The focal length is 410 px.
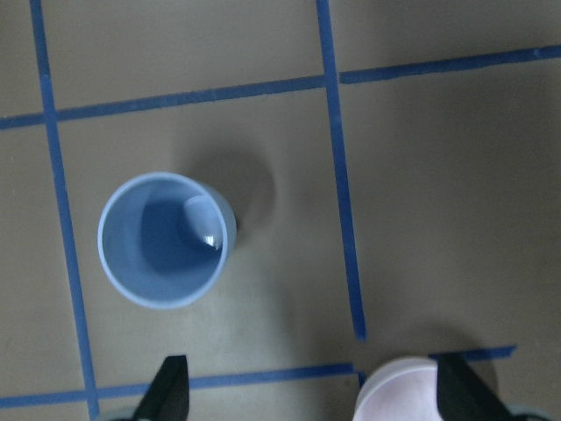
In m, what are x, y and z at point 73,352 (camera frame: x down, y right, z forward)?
(0.124, -0.184, 0.353)

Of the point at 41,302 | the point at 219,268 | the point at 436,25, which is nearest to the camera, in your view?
the point at 219,268

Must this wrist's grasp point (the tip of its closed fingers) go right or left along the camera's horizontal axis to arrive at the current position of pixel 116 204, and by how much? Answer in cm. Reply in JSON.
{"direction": "left", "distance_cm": 11.5}

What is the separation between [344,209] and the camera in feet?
1.103

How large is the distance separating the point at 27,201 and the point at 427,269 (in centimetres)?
34.3

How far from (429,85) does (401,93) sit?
23 mm

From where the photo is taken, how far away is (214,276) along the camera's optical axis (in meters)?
0.249

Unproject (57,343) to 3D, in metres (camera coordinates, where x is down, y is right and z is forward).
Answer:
(0.117, -0.198, 0.353)

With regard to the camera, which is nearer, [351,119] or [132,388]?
[351,119]

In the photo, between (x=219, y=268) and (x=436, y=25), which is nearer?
(x=219, y=268)

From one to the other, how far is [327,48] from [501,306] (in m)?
0.257

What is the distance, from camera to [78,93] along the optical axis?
33.7cm

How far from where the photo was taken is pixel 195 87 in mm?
333

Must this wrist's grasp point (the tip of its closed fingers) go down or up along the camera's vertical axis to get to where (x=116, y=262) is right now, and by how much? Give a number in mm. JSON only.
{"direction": "up", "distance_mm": 26}

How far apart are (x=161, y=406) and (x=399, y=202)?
263mm

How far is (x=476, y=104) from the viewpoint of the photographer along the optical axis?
326mm

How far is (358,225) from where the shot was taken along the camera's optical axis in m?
0.337

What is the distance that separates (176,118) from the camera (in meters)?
0.336

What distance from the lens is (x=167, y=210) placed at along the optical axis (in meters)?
0.321

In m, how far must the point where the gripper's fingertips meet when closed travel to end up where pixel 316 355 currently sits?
0.197

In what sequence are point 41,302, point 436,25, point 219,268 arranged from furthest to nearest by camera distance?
point 41,302 → point 436,25 → point 219,268

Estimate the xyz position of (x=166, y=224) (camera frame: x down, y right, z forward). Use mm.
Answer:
(11, -94, 322)

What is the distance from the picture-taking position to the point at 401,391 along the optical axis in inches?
13.38

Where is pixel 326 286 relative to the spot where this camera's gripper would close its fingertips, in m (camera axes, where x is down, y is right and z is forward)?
(0.006, 0.024, 0.181)

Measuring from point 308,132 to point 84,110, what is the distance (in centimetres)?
18.8

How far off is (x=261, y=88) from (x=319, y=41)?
2.34 inches
